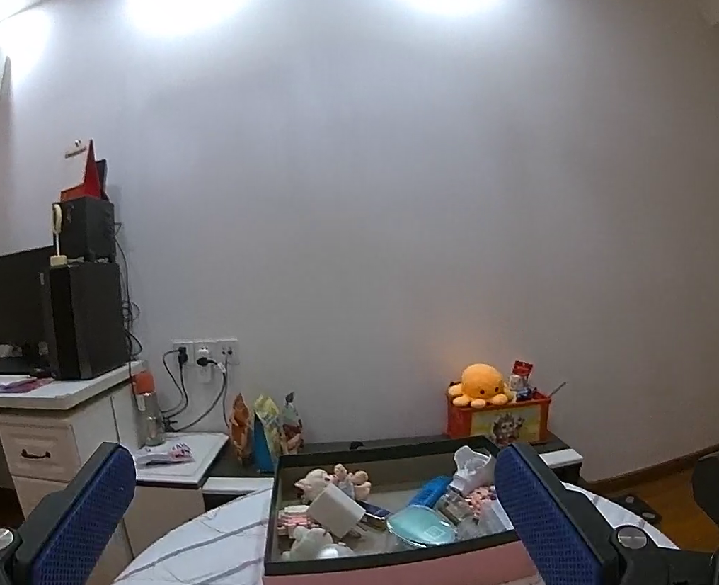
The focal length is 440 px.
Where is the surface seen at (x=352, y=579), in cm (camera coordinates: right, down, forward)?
(0.0, 22.9, 29.6)

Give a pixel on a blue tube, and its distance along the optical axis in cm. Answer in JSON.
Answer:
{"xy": [430, 490], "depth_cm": 47.7}

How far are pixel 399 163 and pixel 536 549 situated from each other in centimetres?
151.4

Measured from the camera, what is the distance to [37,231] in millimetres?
1428

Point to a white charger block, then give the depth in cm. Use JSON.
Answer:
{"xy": [335, 508], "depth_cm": 40.3}

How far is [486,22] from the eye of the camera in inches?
59.64

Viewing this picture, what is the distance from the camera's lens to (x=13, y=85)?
1.406m

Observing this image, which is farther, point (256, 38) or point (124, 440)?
point (256, 38)

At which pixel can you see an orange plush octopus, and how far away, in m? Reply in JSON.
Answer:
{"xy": [485, 384], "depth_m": 1.329}

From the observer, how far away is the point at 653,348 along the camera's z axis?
157.9 centimetres

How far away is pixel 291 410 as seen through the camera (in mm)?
1299

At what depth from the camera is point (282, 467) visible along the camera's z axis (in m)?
0.511

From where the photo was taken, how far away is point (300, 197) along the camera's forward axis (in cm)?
148.3

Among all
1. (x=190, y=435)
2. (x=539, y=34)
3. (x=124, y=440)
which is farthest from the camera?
(x=539, y=34)

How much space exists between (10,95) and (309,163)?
152.0 cm

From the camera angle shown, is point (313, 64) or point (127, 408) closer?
point (127, 408)

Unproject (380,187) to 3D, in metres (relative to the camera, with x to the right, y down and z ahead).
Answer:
(0.077, -0.367, 1.499)

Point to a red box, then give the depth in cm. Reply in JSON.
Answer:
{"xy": [499, 423], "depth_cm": 132.1}

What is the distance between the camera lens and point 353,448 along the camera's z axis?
135.1cm

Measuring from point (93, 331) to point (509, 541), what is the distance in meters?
1.314

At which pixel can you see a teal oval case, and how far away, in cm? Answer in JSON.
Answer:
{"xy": [424, 525], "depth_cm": 37.3}

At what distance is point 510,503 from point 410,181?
4.867 ft

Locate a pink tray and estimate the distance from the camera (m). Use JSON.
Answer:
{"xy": [392, 581], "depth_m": 0.300}
